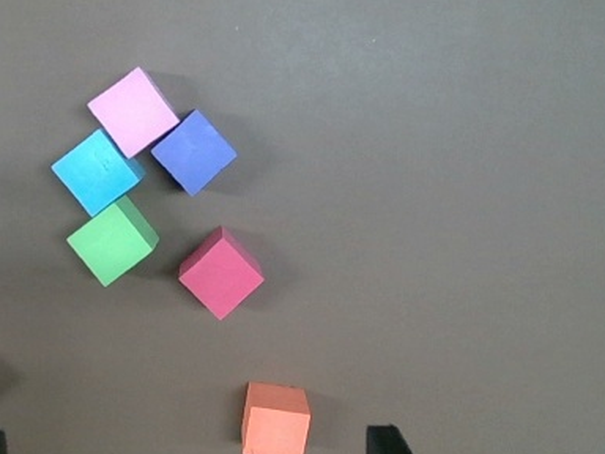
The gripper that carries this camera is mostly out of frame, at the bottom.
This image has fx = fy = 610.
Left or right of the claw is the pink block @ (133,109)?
Left for the pink block @ (133,109).
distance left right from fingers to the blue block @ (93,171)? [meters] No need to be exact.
It comes to 0.11 meters left.
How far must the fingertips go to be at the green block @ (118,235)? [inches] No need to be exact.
17 inches away.
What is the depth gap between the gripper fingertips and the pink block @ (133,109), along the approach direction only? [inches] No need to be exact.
16 inches in the pointing direction.
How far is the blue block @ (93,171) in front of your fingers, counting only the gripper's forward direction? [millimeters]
That'd be 417 millimeters.
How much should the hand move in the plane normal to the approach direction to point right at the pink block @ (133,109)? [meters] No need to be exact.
Shift 0.07 meters left and 0.11 meters up.
